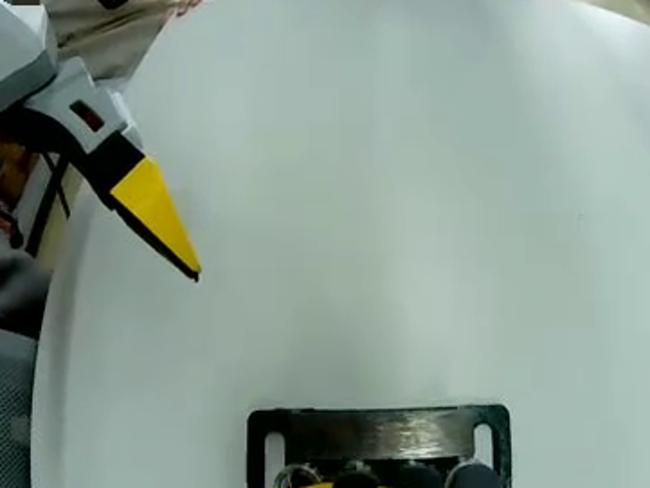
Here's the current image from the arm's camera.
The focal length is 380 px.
Operator: What's the difference between how far pixel x=310, y=87 is and how far the capped vial at pixel x=472, y=487 is from the camera? No need to be exact.
Robot: 20 centimetres
Operator: Camera-wise, pixel x=368, y=170 or pixel x=589, y=479, which is closer?
Robot: pixel x=589, y=479
Operator: How far is pixel x=211, y=33 away from the capped vial at pixel x=472, y=487? No need to be exact.
Robot: 48 centimetres
Operator: What's the range from the camera to pixel x=393, y=103? No need to be exact.
Robot: 29 centimetres
Operator: what depth is pixel x=600, y=485 at
No need to be exact.
Robot: 14 centimetres
Operator: Give me the depth of pixel x=130, y=431. No need to be exact.
Robot: 19 centimetres
Operator: the depth at pixel x=211, y=33? No need to be exact.
Robot: 39 centimetres
